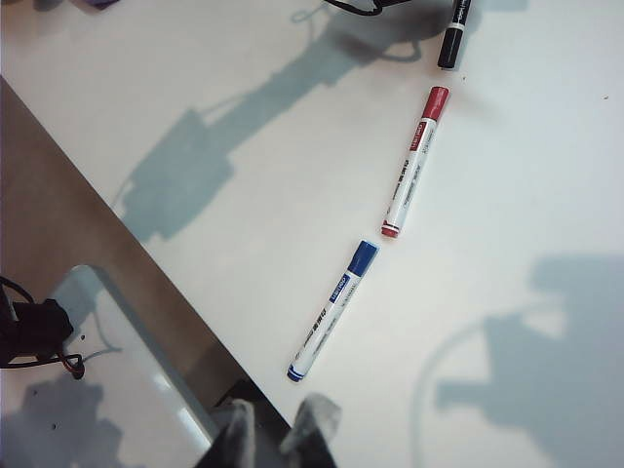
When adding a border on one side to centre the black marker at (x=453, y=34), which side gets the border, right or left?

Right

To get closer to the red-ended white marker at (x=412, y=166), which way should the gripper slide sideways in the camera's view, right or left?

Right

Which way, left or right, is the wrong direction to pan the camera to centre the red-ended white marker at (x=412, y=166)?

Left

